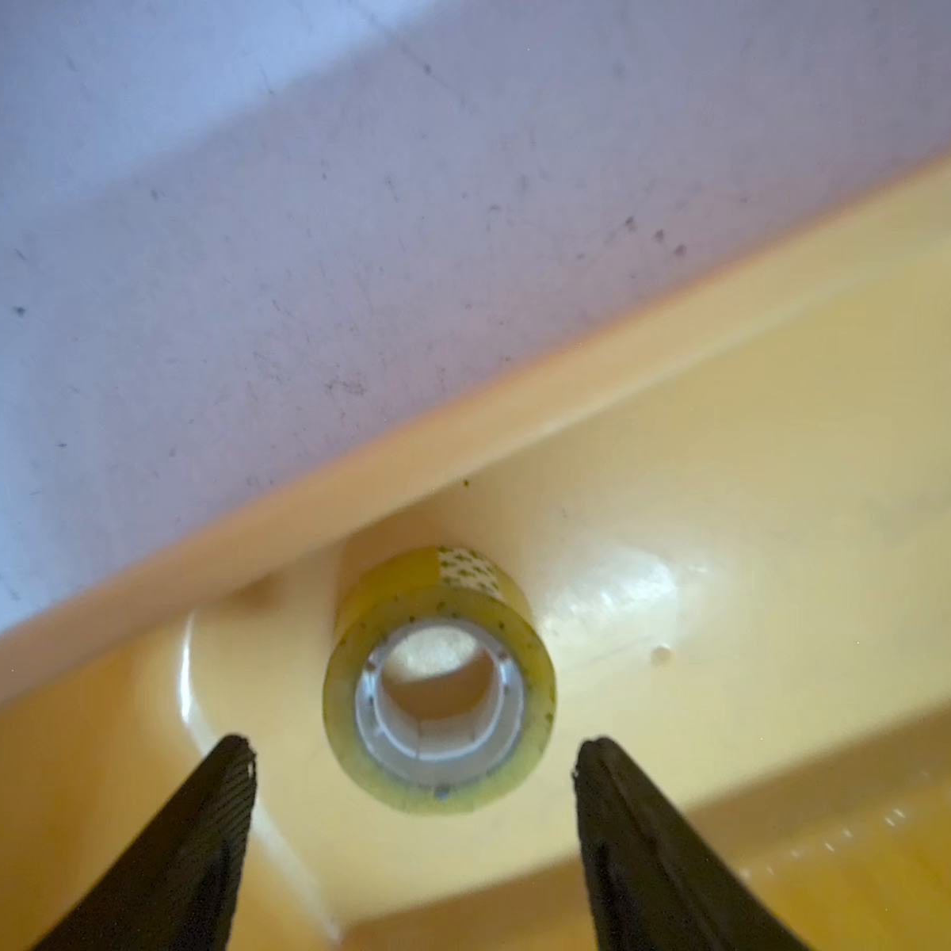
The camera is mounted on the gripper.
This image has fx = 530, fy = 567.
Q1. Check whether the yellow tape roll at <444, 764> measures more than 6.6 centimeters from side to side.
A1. no

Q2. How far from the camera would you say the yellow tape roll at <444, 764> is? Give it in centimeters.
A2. That's 11.5 centimeters.

